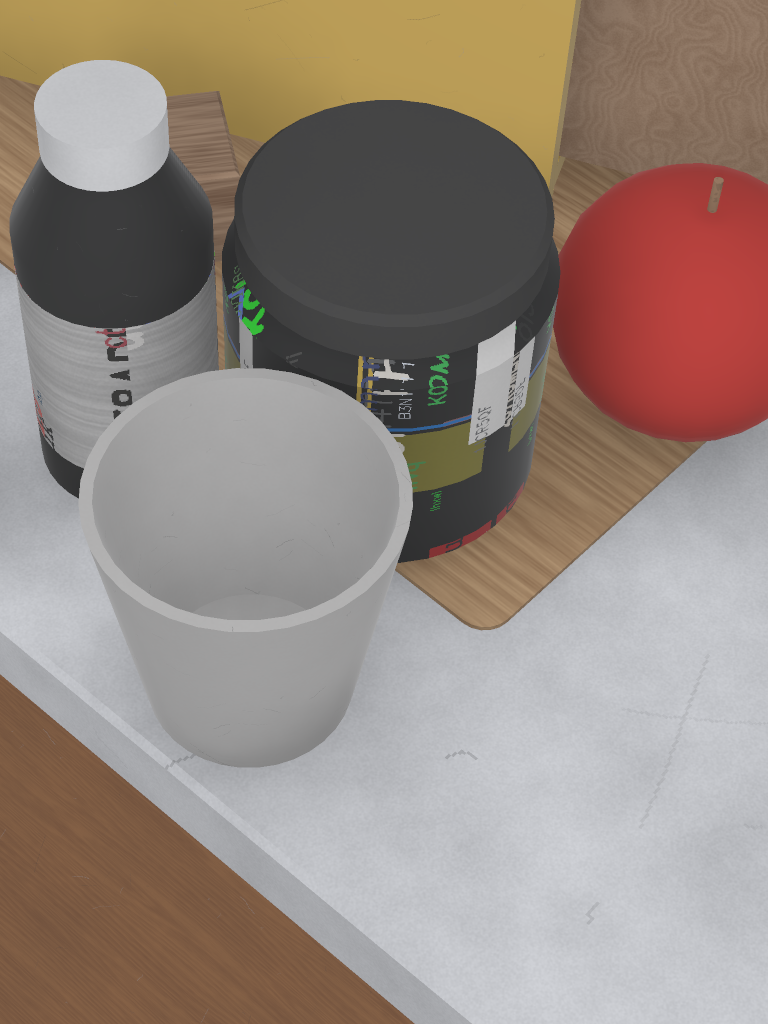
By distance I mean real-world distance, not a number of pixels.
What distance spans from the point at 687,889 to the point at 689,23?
242 millimetres

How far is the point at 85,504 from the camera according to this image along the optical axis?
44.9 cm

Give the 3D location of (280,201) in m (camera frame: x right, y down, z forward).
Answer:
(-0.024, -0.073, 0.481)

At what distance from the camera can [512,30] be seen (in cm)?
56.7

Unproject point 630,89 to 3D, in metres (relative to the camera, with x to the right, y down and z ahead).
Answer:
(0.072, -0.123, 0.591)

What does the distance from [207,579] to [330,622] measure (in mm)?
84

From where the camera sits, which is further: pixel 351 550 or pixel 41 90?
pixel 351 550

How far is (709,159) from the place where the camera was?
1.973 ft

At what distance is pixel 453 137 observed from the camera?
49.6 centimetres

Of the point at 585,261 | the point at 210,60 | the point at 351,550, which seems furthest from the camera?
the point at 210,60

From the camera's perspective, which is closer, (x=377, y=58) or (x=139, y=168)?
(x=139, y=168)

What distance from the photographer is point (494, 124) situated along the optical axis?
1.954 ft

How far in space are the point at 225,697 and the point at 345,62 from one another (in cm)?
22.1

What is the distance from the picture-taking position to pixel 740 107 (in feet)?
1.913

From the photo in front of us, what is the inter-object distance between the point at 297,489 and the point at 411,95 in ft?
0.517

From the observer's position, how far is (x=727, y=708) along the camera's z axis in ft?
1.685

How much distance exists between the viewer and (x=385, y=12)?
1.891ft
